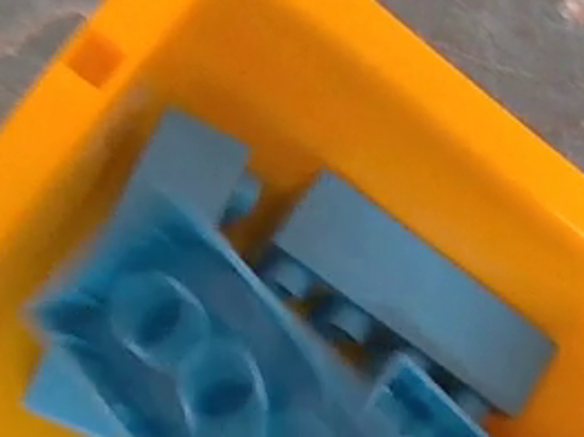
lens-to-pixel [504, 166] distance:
139 millimetres
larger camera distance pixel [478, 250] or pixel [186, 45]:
pixel [478, 250]
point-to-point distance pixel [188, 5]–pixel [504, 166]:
55 millimetres
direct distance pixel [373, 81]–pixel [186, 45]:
31 millimetres
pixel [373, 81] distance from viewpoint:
138 millimetres
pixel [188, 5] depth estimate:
129 millimetres
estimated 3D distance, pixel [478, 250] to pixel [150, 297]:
62 millimetres
